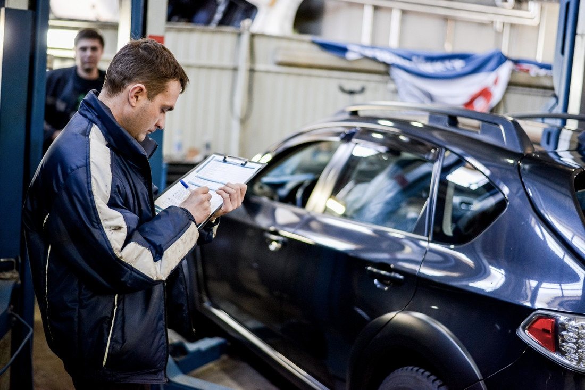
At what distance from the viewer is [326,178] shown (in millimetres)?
3014

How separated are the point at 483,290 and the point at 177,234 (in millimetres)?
1067

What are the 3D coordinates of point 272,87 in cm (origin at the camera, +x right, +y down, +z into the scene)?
(-33, -178, 960)

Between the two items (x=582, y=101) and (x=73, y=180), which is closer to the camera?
(x=73, y=180)

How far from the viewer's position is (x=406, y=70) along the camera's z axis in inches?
380

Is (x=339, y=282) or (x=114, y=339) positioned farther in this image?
(x=339, y=282)

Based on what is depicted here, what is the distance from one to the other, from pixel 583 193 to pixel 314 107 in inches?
311

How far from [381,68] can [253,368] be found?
286 inches

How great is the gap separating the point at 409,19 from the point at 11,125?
10.0 meters

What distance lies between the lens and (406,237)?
238cm

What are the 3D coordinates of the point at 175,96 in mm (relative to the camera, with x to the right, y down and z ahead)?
(-344, -289, 1697)

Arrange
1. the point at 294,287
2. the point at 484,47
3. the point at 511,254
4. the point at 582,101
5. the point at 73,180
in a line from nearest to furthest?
1. the point at 73,180
2. the point at 511,254
3. the point at 294,287
4. the point at 582,101
5. the point at 484,47

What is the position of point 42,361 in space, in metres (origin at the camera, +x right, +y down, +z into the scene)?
(-1.55, 1.03, 3.57)

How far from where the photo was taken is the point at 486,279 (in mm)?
2014

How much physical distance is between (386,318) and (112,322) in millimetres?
1101

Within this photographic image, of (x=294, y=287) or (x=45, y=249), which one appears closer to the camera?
(x=45, y=249)

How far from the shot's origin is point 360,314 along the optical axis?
242 centimetres

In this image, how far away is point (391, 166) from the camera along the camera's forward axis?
3.06 m

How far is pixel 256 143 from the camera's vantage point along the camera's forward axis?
32.0 ft

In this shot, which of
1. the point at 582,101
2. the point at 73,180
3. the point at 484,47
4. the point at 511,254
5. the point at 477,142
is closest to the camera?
the point at 73,180

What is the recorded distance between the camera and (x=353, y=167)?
9.69 ft

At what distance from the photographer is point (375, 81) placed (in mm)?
9914

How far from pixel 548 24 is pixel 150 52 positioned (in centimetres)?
1220
